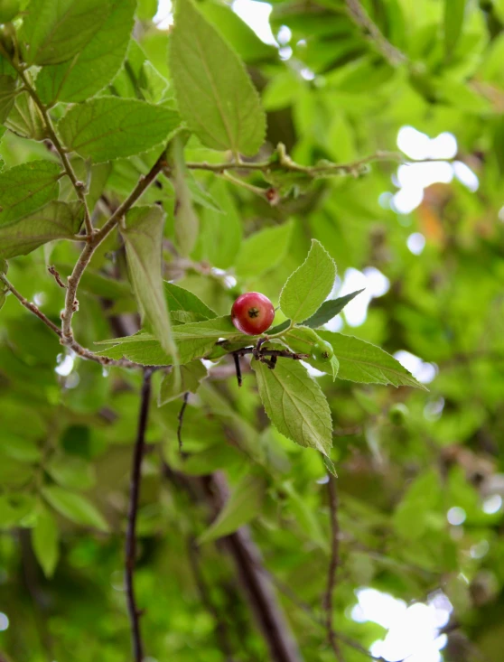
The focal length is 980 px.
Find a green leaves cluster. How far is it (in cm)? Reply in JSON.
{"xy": [289, 373], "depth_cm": 27.9}
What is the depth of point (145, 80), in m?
0.318
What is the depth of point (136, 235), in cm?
25.8
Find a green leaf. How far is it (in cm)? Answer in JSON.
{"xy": [149, 268], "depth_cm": 24.7}
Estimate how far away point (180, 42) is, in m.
0.271
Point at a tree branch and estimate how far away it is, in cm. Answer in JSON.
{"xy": [294, 167], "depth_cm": 32.7}
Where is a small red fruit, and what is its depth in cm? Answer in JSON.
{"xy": [252, 313], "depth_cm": 27.0}
